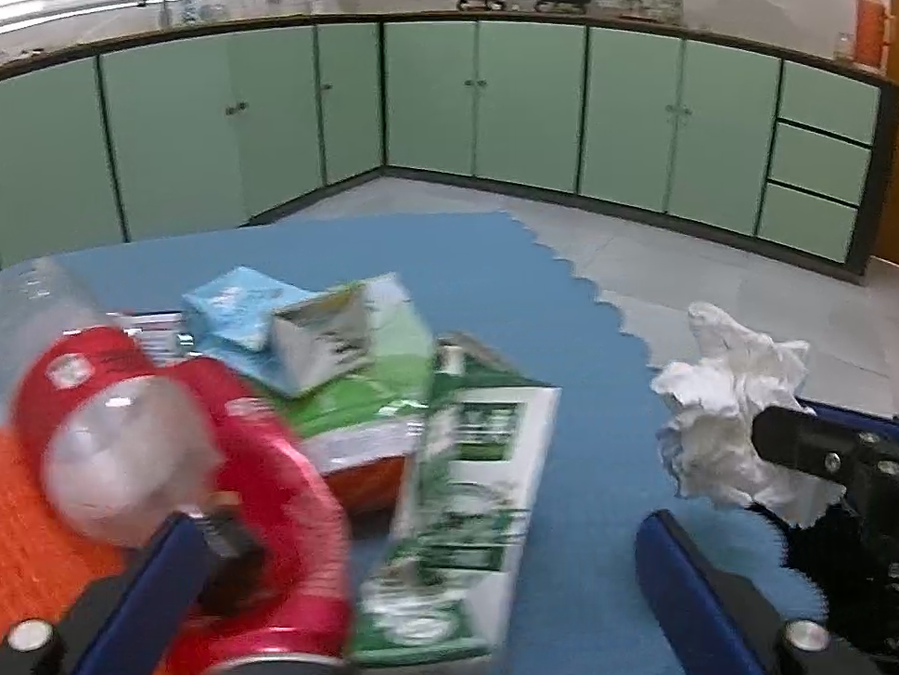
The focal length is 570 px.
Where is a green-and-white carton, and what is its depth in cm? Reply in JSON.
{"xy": [435, 607], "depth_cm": 14.8}
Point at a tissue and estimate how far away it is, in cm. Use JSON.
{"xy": [744, 372], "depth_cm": 18.0}
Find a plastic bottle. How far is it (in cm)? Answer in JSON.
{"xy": [116, 444], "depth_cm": 14.7}
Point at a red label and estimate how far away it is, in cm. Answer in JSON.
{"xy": [90, 359], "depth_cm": 15.9}
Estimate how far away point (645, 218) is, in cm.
204.1
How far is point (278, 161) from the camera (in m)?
2.006
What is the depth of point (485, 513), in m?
0.185
